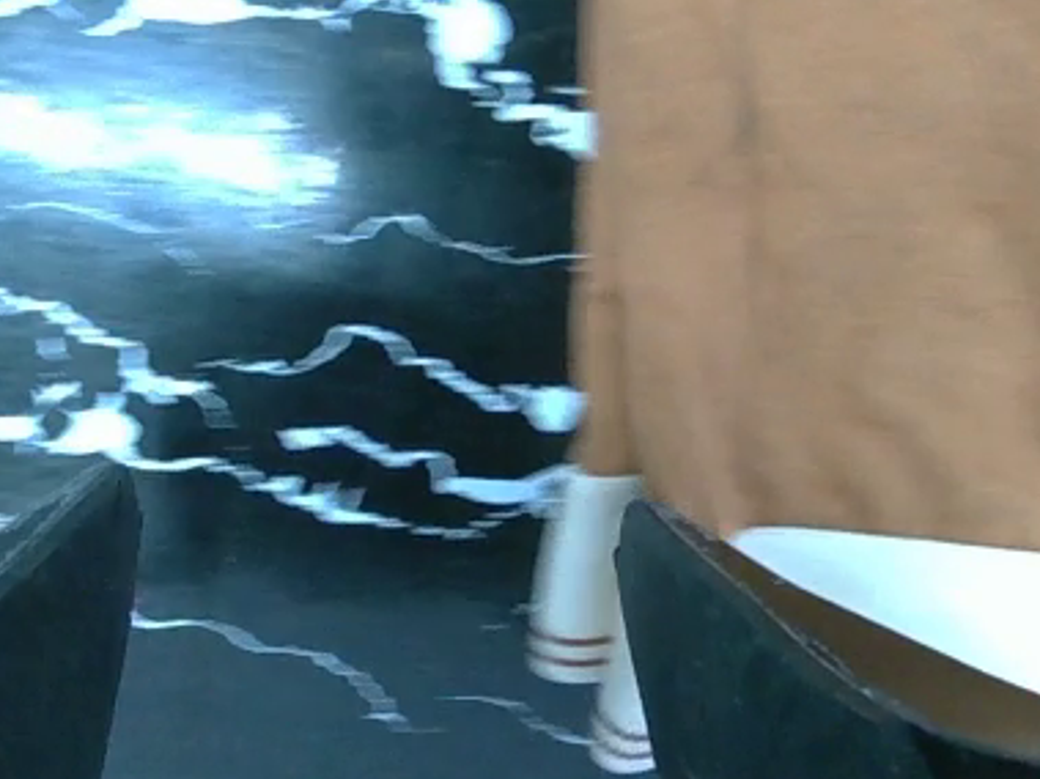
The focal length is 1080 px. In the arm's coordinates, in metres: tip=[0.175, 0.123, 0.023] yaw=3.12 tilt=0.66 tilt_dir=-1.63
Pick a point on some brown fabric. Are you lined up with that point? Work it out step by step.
Brown fabric: pixel (912, 281)
Going straight down, the gripper lands at: (363, 483)
Offset right in the picture ≈ 0.074 m
Offset up in the picture ≈ 0.033 m
Picture right, in the arm's axes = (cos(yaw), sin(yaw)) = (cos(3.12), sin(3.12)) = (-1.000, 0.022)
Picture up, in the arm's axes = (-sin(yaw), cos(yaw)) = (-0.022, -1.000)
Move = offset right × picture right + offset up × picture up = 0.074 × (-1.000, 0.022) + 0.033 × (-0.022, -1.000) = (-0.075, -0.031) m
Goal = tip + move = (0.175, 0.123) + (-0.075, -0.031) = (0.100, 0.092) m
Length of the move = √((-0.075)² + (-0.031)²) = 0.081 m
Lined up (within 0.02 m)? 0.081 ≥ 0.02, so no
